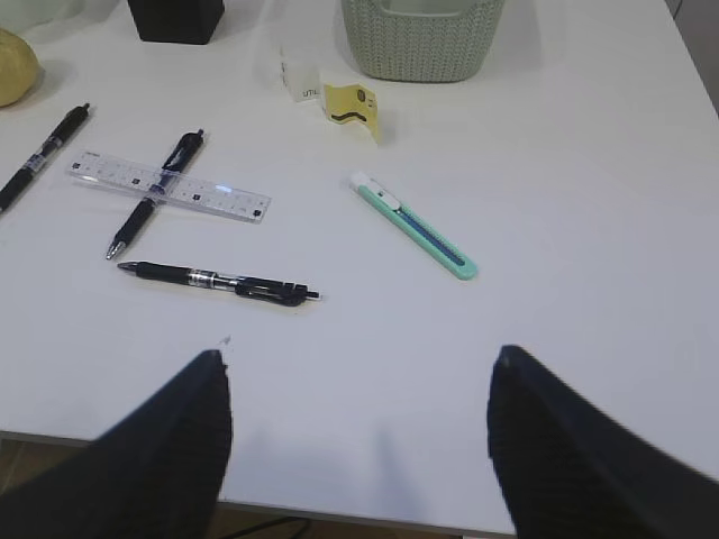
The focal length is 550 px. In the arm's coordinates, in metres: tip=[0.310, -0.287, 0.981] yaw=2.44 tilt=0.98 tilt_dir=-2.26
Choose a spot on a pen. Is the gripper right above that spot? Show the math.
Pen: pixel (219, 282)
Where the gripper would land: (357, 500)
Error right in the image ≈ -0.094 m
Error up in the image ≈ 0.143 m
Image right, in the arm's axes = (cos(yaw), sin(yaw)) = (cos(2.44), sin(2.44)) = (-0.764, 0.645)
Image up, in the arm's axes = (-sin(yaw), cos(yaw)) = (-0.645, -0.764)
Move = error right × image right + error up × image up = -0.094 × (-0.764, 0.645) + 0.143 × (-0.645, -0.764) = (-0.020, -0.170) m
New position = tip + move = (0.310, -0.287) + (-0.020, -0.170) = (0.290, -0.457) m
Distance to move = √((-0.020)² + (-0.170)²) = 0.171 m
Lined up (within 0.02 m)? 0.171 ≥ 0.02, so no
